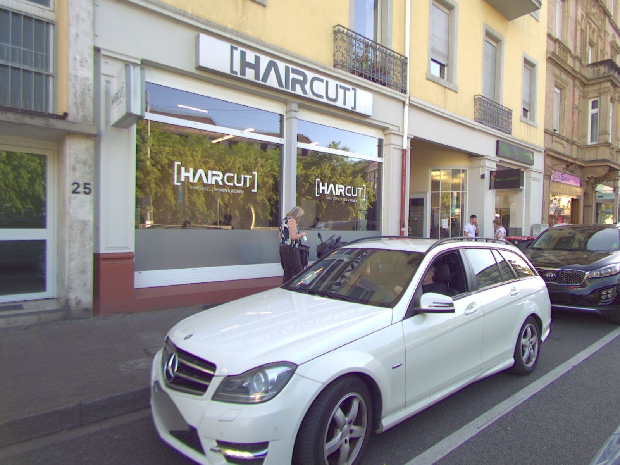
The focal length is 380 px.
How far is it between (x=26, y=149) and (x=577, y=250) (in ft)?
30.9

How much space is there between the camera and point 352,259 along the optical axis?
4.06 metres

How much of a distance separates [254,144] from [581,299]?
9.42 m

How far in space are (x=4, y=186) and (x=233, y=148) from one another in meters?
7.33

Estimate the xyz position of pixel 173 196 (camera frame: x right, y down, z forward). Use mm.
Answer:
(-3927, -1007, 11297)

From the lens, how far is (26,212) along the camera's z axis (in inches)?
224

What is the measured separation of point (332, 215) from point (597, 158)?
532 inches

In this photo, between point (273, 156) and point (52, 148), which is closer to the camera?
point (52, 148)

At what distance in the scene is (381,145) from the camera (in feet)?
31.0

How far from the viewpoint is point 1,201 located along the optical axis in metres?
5.55

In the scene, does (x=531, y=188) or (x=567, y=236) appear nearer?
(x=567, y=236)

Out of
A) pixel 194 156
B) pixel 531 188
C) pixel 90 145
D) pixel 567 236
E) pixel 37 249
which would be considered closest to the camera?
pixel 90 145

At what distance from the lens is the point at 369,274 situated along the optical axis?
4550 mm

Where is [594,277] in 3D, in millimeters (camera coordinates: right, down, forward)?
(4533, 690, 5911)

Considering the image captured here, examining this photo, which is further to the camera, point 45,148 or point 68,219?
point 45,148

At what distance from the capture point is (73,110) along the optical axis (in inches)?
208

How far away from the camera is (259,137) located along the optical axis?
7172 millimetres

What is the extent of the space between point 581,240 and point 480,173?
503 centimetres

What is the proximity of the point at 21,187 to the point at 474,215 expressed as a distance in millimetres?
10538

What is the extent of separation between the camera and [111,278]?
220 inches

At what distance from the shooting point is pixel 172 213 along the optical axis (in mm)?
11296

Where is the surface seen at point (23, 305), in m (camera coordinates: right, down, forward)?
(-3.98, 0.98, 5.57)

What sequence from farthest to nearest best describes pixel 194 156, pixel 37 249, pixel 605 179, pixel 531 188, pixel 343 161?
1. pixel 605 179
2. pixel 531 188
3. pixel 343 161
4. pixel 194 156
5. pixel 37 249
